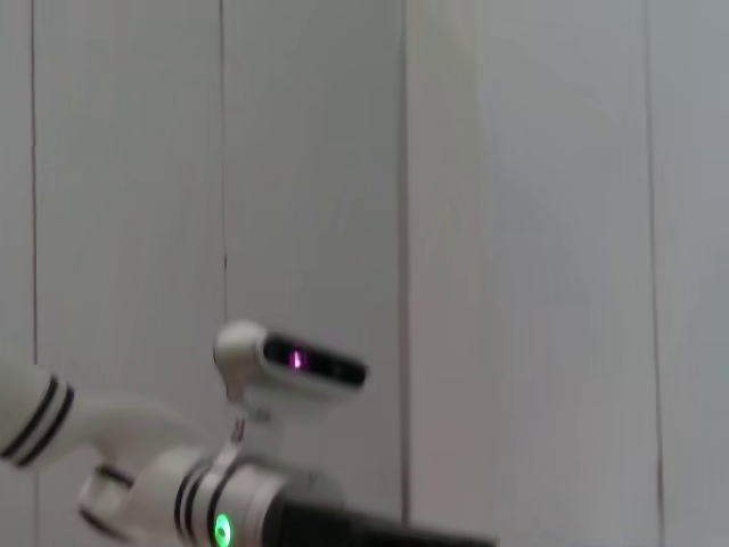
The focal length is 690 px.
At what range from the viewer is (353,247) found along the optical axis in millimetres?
1381

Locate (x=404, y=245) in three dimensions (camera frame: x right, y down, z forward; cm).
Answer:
(6.6, -6.1, 138.8)

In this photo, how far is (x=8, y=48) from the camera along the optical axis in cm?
130.0

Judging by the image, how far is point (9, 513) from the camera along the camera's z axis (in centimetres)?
123.6

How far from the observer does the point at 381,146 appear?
139.9cm

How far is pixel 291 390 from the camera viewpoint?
17.70 inches

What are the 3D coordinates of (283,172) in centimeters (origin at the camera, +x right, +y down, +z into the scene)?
(-17.7, -20.5, 136.9)

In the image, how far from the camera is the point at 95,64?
4.341ft

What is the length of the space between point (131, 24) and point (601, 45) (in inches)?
37.65

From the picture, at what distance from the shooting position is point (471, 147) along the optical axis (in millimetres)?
1075

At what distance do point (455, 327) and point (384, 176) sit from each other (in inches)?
15.79

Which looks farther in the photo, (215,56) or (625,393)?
(215,56)

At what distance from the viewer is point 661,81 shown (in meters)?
0.650

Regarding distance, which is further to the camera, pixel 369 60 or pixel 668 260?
pixel 369 60

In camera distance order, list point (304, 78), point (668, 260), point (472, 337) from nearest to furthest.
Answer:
point (668, 260) < point (472, 337) < point (304, 78)

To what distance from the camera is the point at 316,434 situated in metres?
1.337

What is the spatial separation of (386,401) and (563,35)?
31.15 inches

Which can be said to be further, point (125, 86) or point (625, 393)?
point (125, 86)

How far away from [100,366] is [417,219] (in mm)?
654

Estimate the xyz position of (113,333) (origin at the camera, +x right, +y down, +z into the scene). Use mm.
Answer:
(-484, 107, 1298)

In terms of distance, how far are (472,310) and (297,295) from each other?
41.5 cm

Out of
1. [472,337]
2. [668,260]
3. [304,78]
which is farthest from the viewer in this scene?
[304,78]

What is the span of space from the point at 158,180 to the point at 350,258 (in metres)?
0.397
